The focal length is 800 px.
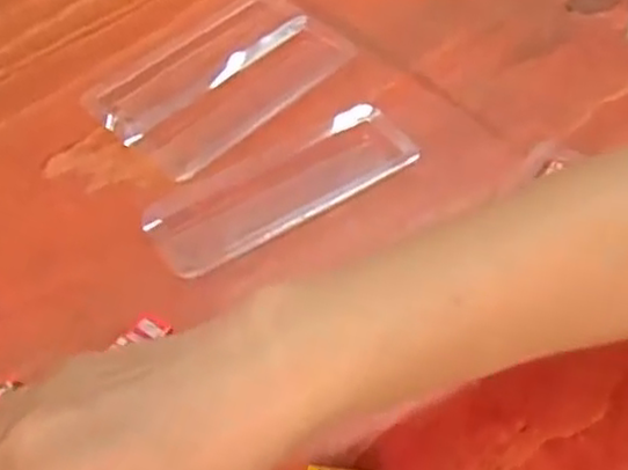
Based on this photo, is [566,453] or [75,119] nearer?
[566,453]

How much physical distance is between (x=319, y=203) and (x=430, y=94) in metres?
0.099

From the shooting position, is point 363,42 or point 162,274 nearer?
point 162,274

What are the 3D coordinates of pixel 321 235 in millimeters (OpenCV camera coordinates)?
(4, 0, 384)

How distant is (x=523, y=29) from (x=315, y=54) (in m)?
0.127

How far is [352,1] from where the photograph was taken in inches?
19.20

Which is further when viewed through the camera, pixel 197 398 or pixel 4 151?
pixel 4 151

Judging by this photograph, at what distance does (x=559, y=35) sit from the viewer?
18.81 inches

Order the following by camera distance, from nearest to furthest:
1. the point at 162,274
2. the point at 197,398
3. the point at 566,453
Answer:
the point at 197,398
the point at 566,453
the point at 162,274

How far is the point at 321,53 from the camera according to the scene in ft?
1.499

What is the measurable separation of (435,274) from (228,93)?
21.4 cm

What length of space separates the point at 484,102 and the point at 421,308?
0.220 metres

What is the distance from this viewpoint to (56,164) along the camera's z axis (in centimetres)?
40.9

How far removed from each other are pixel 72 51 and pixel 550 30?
280 mm

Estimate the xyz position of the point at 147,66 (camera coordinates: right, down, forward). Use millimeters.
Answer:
(-93, -94, 448)

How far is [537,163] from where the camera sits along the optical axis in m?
0.415

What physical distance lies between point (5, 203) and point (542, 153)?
0.272 meters

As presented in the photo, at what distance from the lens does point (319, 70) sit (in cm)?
45.0

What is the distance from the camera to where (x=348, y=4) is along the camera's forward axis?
1.597ft

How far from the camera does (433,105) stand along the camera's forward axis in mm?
437

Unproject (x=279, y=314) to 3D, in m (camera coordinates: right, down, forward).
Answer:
(-0.011, 0.025, 0.251)

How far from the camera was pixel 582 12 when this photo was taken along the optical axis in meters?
0.491

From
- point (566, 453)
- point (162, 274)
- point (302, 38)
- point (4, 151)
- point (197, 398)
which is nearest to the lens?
point (197, 398)
